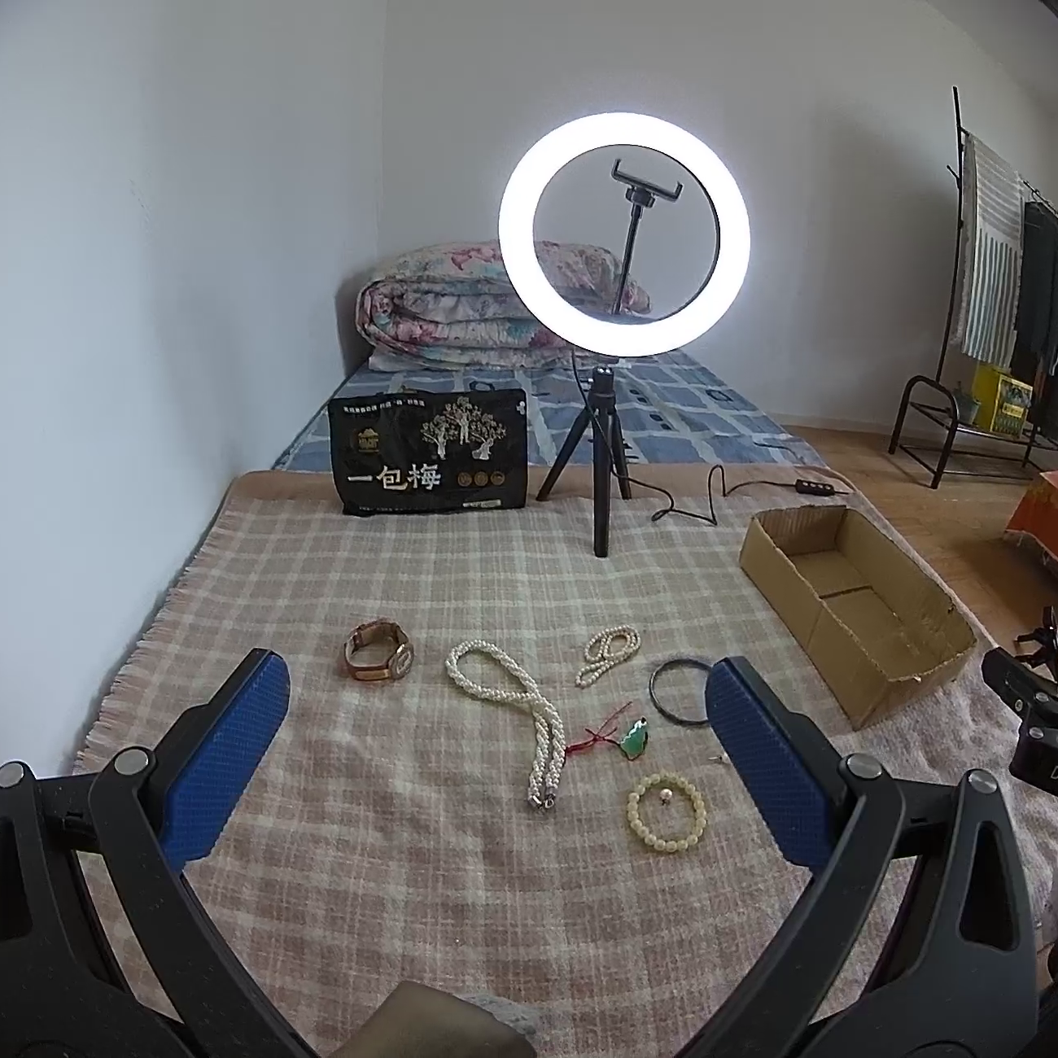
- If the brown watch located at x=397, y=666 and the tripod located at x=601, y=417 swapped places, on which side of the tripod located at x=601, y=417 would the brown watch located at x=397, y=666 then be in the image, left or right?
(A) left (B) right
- B
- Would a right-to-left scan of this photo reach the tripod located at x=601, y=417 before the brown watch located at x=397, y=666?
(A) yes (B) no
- A
